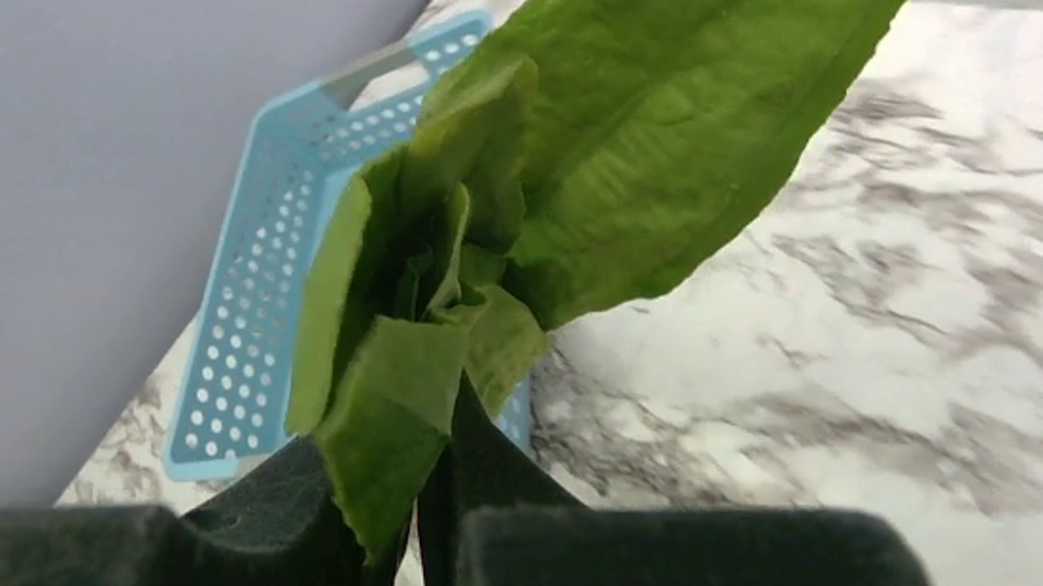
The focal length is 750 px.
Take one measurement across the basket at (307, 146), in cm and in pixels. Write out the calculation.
True size: about 31.4 cm
Edge pixels: (171, 477), (385, 47)
Size in pixels = sqrt((385 - 171)^2 + (477 - 47)^2) = 480 px
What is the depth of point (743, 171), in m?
0.125
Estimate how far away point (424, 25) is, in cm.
66.4
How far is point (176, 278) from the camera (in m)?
0.654
